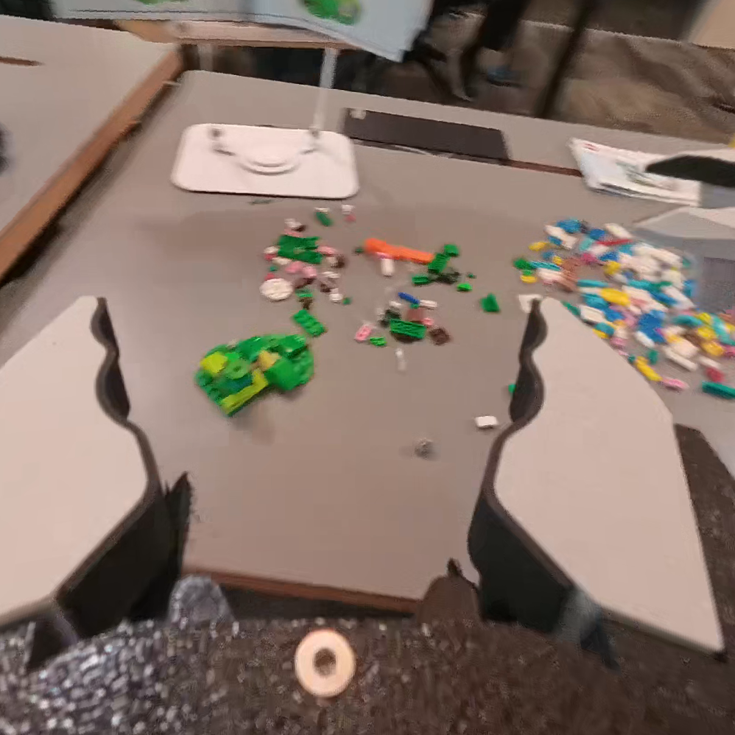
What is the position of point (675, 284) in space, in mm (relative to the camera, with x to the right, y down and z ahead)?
(338, -97, 577)

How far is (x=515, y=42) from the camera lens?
3.182 meters

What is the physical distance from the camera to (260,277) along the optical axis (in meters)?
0.484

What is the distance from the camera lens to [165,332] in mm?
423

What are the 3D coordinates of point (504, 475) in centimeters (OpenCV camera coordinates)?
(2.0, 1.6, 7.8)

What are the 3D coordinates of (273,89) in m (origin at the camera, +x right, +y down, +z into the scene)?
(-0.154, -0.457, 0.750)

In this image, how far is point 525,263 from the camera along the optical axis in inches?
22.09

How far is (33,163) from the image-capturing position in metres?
0.463

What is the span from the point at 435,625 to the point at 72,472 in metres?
0.055

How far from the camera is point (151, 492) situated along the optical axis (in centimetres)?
7.0

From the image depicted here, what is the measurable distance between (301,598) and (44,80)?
0.698 meters

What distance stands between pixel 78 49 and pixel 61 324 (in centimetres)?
79.7

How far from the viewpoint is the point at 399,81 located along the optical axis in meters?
2.467

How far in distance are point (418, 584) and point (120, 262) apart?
1.290ft

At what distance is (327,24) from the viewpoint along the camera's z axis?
46.1 centimetres

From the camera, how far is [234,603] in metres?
0.336
